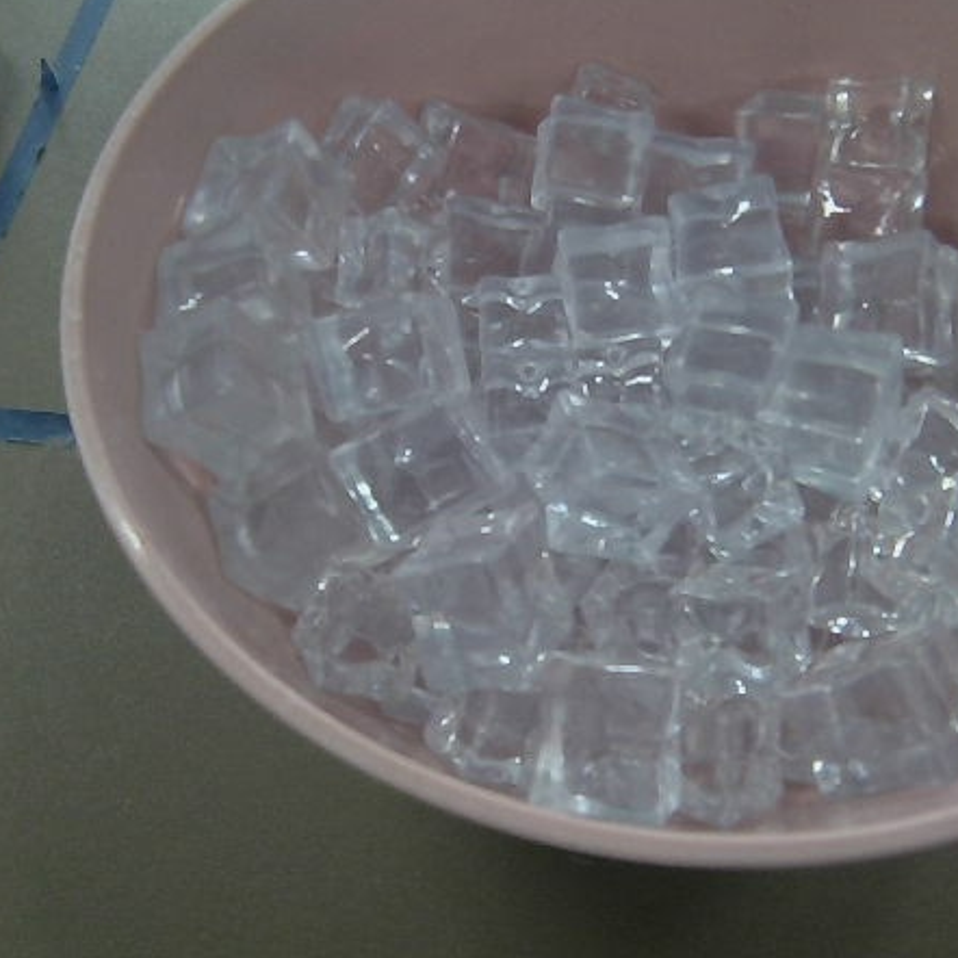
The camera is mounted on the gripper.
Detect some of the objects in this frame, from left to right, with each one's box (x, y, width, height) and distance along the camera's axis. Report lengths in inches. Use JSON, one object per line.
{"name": "clear plastic ice cube", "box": [141, 299, 173, 182], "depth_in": 7.0}
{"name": "clear plastic ice cube", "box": [208, 449, 158, 160], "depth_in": 6.9}
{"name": "clear plastic ice cube", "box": [306, 293, 162, 130], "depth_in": 7.7}
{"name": "clear plastic ice cube", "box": [321, 95, 121, 117], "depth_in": 8.4}
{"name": "clear plastic ice cube", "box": [329, 403, 183, 141], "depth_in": 7.3}
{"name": "clear plastic ice cube", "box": [394, 503, 178, 191], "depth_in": 6.7}
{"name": "clear plastic ice cube", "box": [420, 102, 115, 104], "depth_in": 9.0}
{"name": "clear plastic ice cube", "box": [525, 392, 182, 172], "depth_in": 7.3}
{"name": "clear plastic ice cube", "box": [529, 657, 152, 167], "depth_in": 6.3}
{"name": "clear plastic ice cube", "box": [531, 95, 124, 115], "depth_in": 8.9}
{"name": "clear plastic ice cube", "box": [555, 217, 126, 128], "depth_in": 8.1}
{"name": "clear plastic ice cube", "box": [642, 130, 112, 85], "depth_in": 9.0}
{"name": "clear plastic ice cube", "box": [668, 176, 125, 119], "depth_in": 8.2}
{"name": "clear plastic ice cube", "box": [678, 694, 104, 134], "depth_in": 6.2}
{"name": "clear plastic ice cube", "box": [759, 325, 143, 176], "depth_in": 7.5}
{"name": "clear plastic ice cube", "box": [815, 230, 143, 136], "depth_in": 8.0}

